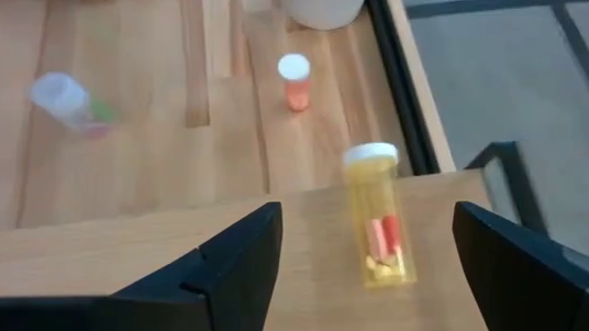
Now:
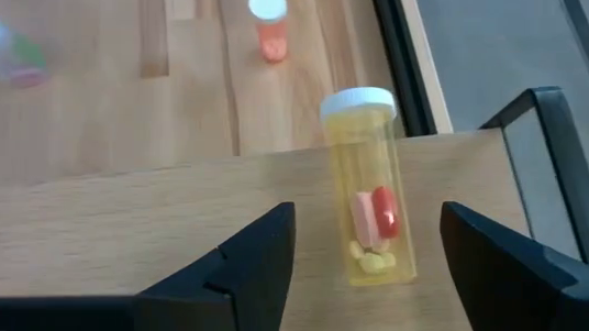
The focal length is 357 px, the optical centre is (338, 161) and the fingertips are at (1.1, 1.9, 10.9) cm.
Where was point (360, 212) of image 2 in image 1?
[373, 234]
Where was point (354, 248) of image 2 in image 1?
[369, 262]
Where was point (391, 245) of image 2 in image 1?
[397, 258]
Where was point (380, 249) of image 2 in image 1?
[389, 261]
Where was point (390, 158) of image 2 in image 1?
[394, 195]
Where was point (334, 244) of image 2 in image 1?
[354, 260]
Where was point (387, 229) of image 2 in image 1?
[394, 246]
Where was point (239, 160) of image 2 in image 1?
[267, 197]
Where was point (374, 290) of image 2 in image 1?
[384, 293]
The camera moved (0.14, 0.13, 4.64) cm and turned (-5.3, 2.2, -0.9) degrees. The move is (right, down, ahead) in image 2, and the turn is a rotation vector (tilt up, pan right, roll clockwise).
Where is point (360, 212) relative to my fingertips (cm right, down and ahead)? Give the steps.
Same point in image 1: (373, 234)
Lens distortion: small, but there's too little parallax to triangulate reliably
Depth by eye ≈ 12.7 cm
Right of the camera = (x − centre x) × depth / focal length = (360 − 338) × 12.7 / 357 = 0.8 cm
Down from the camera = (y − centre y) × depth / focal length = (212 − 161) × 12.7 / 357 = 1.8 cm
Offset = (right, down, depth) − fingertips = (0.8, 1.8, 12.7) − (1.1, 1.9, 10.9) = (-0.3, -0.1, 1.8) cm
Would the fingertips close on that exact spot? no
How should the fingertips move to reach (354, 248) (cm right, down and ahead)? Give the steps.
Same point in image 1: (369, 262)
Lens distortion: small
With the camera's turn undone = (369, 262) rotated by (5.3, -2.2, 0.9) degrees = (353, 227)
Shift in y = 227 − 248 = -21 px
Pixels from centre = 227 − 161 = 66 px
Depth = (focal length × move down − pixels from centre × move ahead) / shift = (357 × 0.13 − 66 × 4.64) / (-21) = (46.41 − 306.24) / (-21) = -259.83 / (-21) = 12.4 cm
Right of the camera = (x − centre x) × depth / focal length = (354 − 338) × 12.4 / 357 = 0.6 cm
Down from the camera = (y − centre y) × depth / focal length = (248 − 161) × 12.4 / 357 = 3.0 cm
Offset = (right, down, depth) − fingertips = (0.6, 3.0, 12.4) − (1.1, 1.9, 10.9) = (-0.5, 1.1, 1.5) cm
Would the fingertips close on that exact spot? maybe
